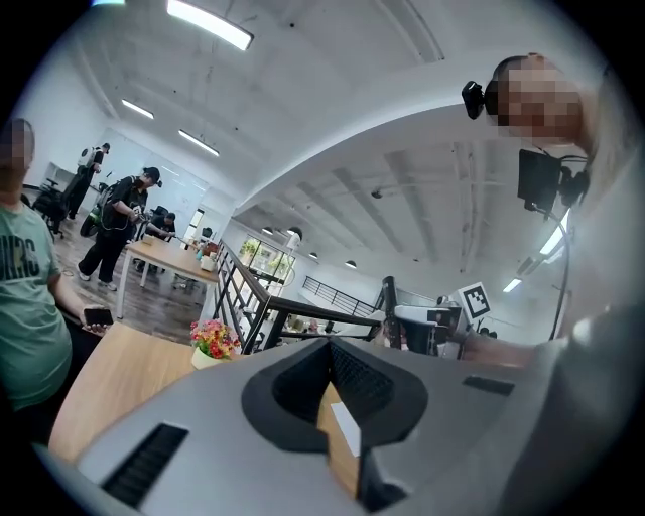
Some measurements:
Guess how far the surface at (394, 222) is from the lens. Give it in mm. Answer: 4032 mm.
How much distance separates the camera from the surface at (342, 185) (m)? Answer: 3.593 m.
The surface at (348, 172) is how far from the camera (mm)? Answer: 3107 mm.
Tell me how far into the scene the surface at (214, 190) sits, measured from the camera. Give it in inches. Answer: 150.0 in.
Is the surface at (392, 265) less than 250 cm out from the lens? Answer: No.
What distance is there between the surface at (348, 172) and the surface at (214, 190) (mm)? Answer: 3951 mm.
